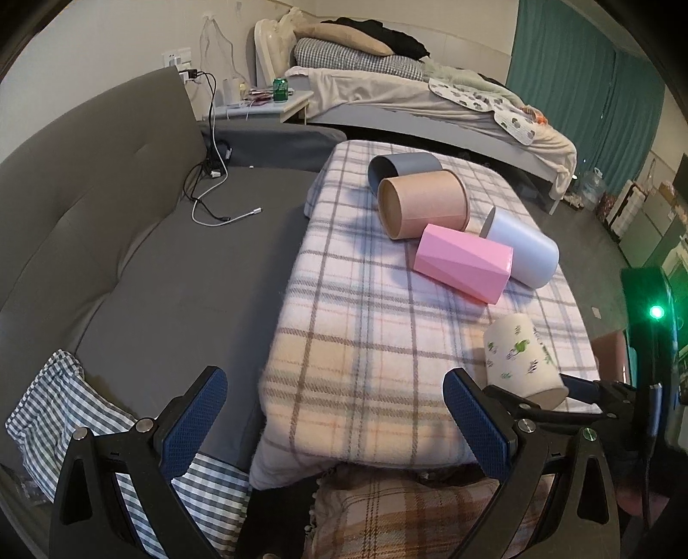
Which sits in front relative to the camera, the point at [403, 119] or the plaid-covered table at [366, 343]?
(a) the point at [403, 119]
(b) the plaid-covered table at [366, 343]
(b)
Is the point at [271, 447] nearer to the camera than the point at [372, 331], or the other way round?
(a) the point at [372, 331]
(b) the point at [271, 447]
(b)
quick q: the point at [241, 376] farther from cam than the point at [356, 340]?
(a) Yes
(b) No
(a)
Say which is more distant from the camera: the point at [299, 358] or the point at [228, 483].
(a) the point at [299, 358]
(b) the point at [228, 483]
(b)
